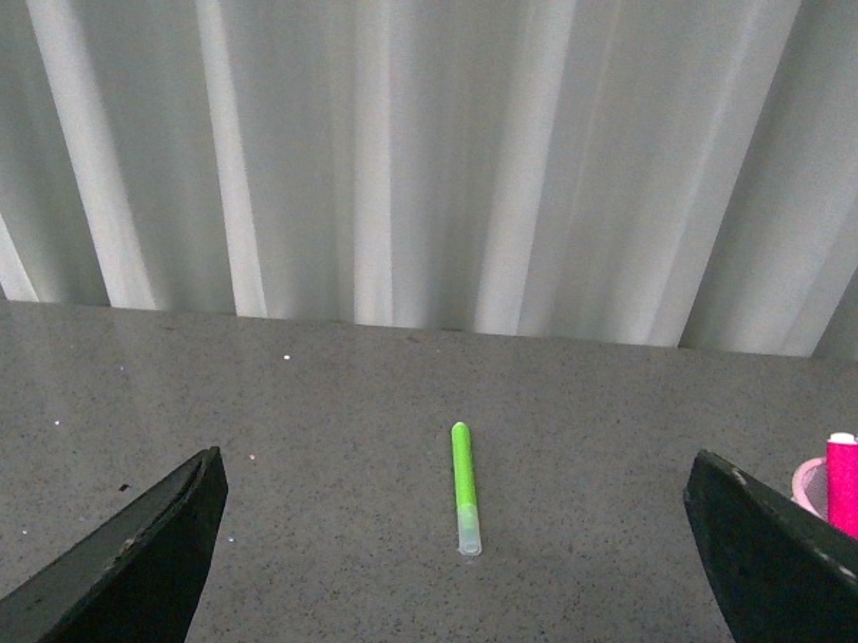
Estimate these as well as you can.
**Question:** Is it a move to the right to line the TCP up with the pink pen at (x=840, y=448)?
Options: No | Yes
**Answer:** Yes

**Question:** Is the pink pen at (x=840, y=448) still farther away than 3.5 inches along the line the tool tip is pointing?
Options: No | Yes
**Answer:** Yes

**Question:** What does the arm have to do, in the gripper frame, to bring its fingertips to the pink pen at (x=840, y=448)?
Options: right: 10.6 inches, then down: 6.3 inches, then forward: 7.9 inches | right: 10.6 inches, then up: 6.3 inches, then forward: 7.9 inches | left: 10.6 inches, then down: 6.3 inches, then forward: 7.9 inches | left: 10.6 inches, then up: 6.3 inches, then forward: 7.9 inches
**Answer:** right: 10.6 inches, then down: 6.3 inches, then forward: 7.9 inches

